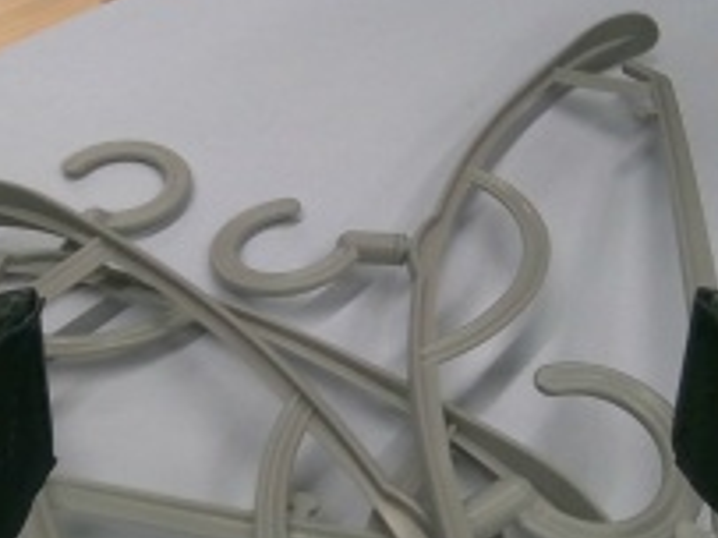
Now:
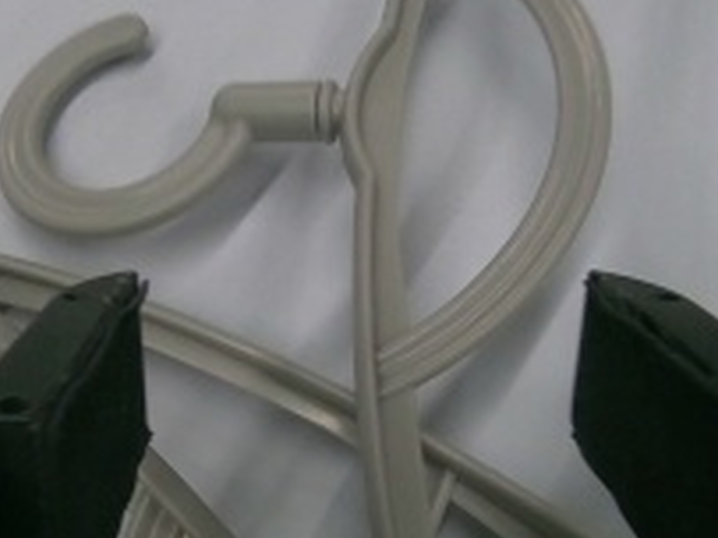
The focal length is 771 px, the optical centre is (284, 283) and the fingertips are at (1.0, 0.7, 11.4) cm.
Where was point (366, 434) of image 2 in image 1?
[414, 404]
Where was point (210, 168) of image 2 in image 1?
[334, 268]
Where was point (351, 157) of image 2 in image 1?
[413, 268]
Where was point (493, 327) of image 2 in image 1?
[485, 367]
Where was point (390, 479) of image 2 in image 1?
[427, 425]
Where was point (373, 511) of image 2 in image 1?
[418, 441]
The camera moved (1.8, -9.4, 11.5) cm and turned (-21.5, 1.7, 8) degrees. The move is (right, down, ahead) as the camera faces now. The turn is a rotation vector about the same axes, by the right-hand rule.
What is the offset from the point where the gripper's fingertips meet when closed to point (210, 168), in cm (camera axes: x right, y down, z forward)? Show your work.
In image 1: (334, 268)
Lens distortion: small
Without the rotation = (334, 268) rotated by (21.5, -1.7, -8) degrees = (290, -43)
Disparity in y = -43 - 168 = -211 px
Pixels from centre = -43 - 283 = -326 px
Depth = (focal length * move down - pixels from centre * move ahead) / disparity = (771 * (-9.4) - (-326) * 11.5) / (-211) = (-7247.4 - (-3749)) / (-211) = -3498.4 / (-211) = 16.6 cm
Right of the camera = (x - centre x) * depth / focal length = (210 - 284) * 16.6 / 771 = -1.6 cm
Down from the camera = (y - centre y) * depth / focal length = (168 - 283) * 16.6 / 771 = -2.5 cm
Offset = (right, down, depth) - fingertips = (-1.6, -2.5, 16.6) - (1.0, 0.7, 11.4) = (-2.6, -3.2, 5.2) cm
Is that point where the fingertips would close? no
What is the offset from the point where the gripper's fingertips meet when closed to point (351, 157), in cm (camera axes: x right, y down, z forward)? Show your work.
In image 1: (413, 268)
Lens distortion: small
Without the rotation = (413, 268) rotated by (21.5, -1.7, -8) degrees = (374, -55)
Disparity in y = -55 - 157 = -212 px
Pixels from centre = -55 - 283 = -338 px
Depth = (focal length * move down - pixels from centre * move ahead) / disparity = (771 * (-9.4) - (-338) * 11.5) / (-212) = (-7247.4 - (-3887)) / (-212) = -3360.4 / (-212) = 15.9 cm
Right of the camera = (x - centre x) * depth / focal length = (351 - 284) * 15.9 / 771 = 1.4 cm
Down from the camera = (y - centre y) * depth / focal length = (157 - 283) * 15.9 / 771 = -2.6 cm
Offset = (right, down, depth) - fingertips = (1.4, -2.6, 15.9) - (1.0, 0.7, 11.4) = (0.4, -3.3, 4.5) cm
Is that point where the fingertips would close? no
